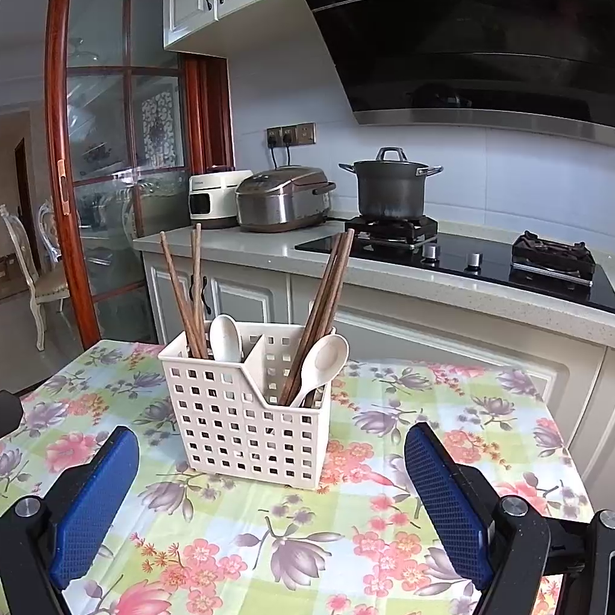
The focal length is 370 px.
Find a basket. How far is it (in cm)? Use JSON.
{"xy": [235, 430], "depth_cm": 34.1}
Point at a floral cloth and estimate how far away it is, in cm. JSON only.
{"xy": [225, 597], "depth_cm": 24.8}
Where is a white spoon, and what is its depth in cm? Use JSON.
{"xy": [225, 338], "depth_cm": 38.6}
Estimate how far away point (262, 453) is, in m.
0.344
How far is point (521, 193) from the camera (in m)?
0.913
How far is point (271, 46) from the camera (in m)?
1.274
